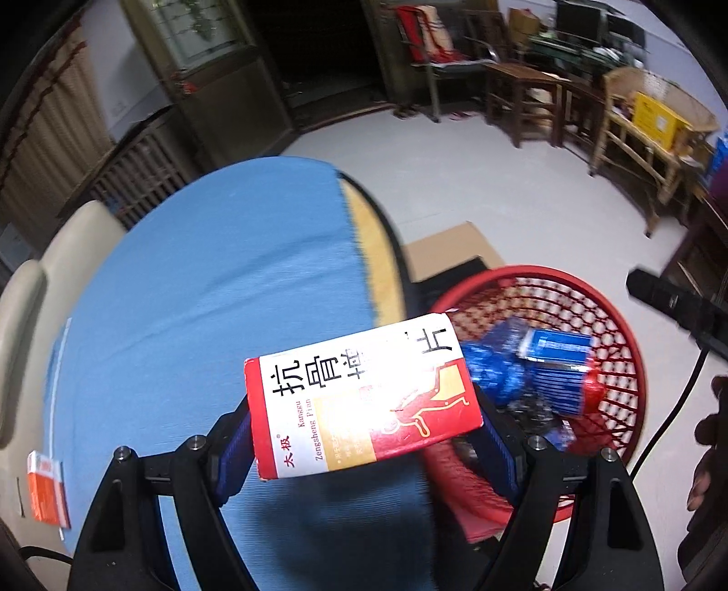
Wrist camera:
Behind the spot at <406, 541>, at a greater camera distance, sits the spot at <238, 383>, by 9 cm.
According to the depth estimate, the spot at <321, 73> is 246 cm from the camera.
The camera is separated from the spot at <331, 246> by 26 cm.
